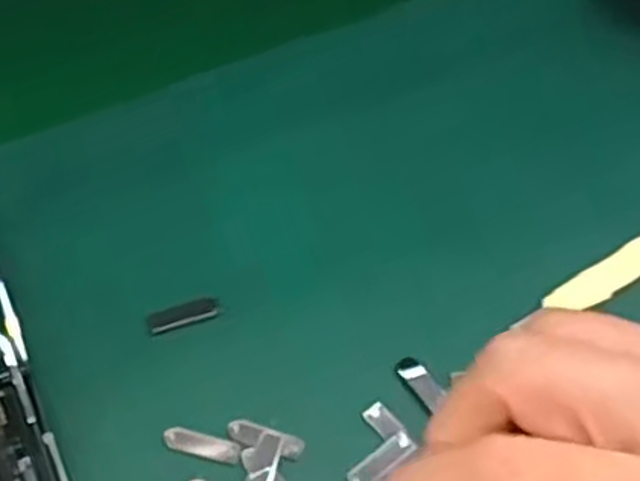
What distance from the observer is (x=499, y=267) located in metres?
0.480

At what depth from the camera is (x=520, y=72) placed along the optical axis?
1.572 ft

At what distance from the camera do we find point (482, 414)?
20.2cm

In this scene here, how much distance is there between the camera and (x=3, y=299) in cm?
34.9

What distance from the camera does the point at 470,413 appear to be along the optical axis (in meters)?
0.203

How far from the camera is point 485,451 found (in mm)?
190

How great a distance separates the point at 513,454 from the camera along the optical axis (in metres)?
0.188

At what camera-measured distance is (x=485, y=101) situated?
48.2 cm
